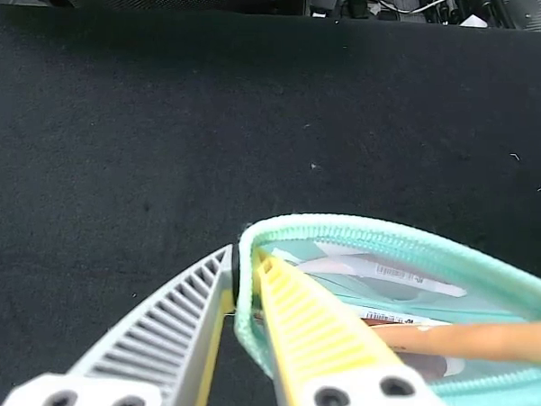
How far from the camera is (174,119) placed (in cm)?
30.6

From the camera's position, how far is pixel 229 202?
0.957 feet

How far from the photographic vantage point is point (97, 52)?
12.55 inches

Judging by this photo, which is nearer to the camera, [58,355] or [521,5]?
[58,355]

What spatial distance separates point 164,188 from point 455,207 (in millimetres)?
208

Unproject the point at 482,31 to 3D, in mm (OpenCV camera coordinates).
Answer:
(172, -139, 334)

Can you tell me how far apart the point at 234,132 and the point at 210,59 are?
0.07 meters

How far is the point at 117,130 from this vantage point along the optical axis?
0.992ft

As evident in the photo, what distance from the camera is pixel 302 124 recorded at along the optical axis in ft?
1.01

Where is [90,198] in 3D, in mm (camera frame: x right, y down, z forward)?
(-128, -3, 289)

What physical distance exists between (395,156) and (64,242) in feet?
0.80

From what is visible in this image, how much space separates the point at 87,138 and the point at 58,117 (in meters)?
0.03

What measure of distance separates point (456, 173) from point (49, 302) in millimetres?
297

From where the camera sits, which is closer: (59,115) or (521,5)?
(59,115)

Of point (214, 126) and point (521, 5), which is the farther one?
point (521, 5)

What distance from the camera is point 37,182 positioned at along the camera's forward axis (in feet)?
0.95

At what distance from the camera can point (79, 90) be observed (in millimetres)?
310

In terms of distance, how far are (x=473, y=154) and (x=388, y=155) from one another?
0.206 feet

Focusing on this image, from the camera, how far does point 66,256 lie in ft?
0.91

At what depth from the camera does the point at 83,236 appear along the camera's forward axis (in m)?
0.28

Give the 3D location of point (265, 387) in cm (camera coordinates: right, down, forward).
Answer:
(-0.3, 11.6, 26.2)
